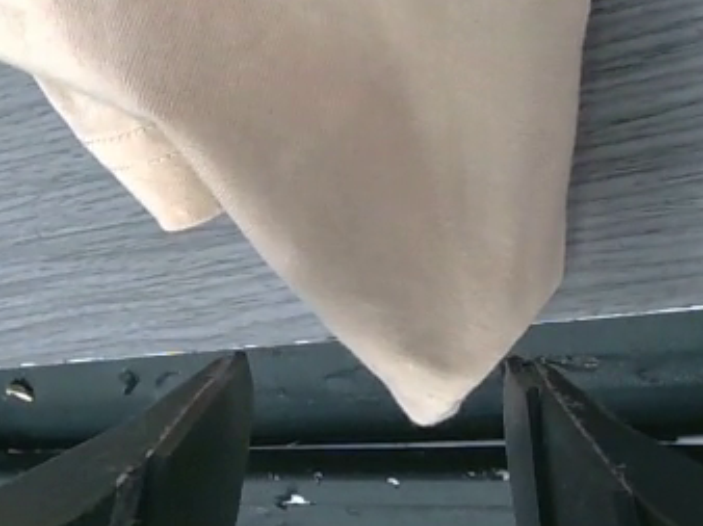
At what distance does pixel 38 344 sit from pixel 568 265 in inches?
6.02

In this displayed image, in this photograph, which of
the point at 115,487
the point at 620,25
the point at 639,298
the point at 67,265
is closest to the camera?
the point at 115,487

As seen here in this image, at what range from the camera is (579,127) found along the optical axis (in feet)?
0.485

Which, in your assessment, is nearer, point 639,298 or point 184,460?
point 184,460

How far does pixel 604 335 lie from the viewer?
0.183 metres

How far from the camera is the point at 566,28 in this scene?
0.139 metres

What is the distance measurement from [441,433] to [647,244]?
0.281 feet

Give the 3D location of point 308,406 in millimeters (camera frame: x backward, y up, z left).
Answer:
(-231, -41, 12)

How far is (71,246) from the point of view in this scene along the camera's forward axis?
8.31 inches

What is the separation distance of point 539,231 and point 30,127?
4.83 inches

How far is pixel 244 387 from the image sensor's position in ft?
0.471

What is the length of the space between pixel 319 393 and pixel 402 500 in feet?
0.121

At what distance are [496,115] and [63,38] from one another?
7.6cm

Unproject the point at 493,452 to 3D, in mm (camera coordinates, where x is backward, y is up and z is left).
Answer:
(-203, -48, -36)

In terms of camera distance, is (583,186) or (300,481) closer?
(583,186)

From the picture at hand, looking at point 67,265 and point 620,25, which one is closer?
point 620,25

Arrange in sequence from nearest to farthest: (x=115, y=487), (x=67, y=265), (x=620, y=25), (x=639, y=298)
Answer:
(x=115, y=487), (x=620, y=25), (x=639, y=298), (x=67, y=265)

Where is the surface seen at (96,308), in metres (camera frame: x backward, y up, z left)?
(-0.219, -0.012, 0.067)

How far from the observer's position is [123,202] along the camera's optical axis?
0.197 metres

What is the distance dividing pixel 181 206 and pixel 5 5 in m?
0.049

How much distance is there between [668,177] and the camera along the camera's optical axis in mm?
146

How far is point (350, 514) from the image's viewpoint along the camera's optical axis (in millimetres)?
223

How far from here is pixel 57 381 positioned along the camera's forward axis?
266 millimetres
